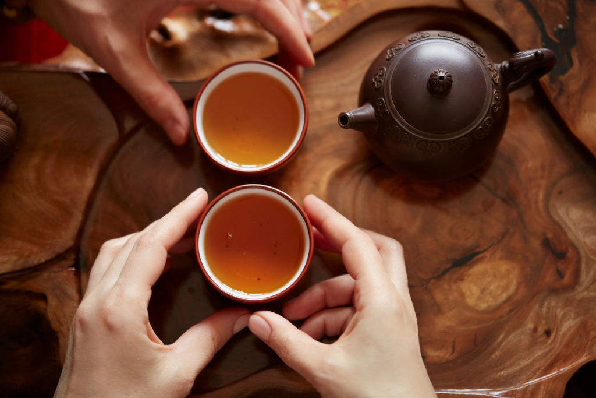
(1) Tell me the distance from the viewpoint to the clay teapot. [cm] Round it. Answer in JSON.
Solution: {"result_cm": 29}
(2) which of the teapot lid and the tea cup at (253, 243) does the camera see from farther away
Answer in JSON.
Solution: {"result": "tea cup"}
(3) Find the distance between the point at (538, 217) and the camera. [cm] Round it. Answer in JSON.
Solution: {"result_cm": 34}
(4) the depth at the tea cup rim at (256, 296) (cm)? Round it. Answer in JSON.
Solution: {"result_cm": 31}
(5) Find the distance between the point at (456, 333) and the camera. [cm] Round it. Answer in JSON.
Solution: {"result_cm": 34}
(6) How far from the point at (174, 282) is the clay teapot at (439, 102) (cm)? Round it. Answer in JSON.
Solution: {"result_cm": 19}
